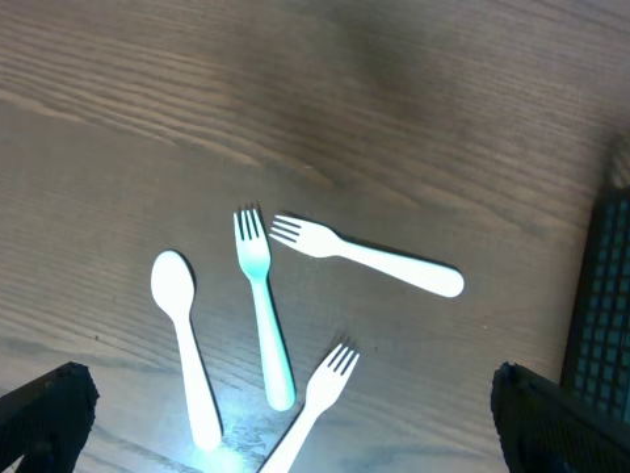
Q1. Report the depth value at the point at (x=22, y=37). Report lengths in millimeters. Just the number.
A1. 362

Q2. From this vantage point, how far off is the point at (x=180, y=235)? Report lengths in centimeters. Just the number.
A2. 34.8

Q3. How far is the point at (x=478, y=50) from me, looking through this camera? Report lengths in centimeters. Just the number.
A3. 37.8

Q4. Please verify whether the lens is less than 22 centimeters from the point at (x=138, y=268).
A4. No

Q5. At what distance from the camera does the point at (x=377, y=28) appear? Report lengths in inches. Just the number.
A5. 14.8

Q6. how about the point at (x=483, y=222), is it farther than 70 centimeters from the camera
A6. No

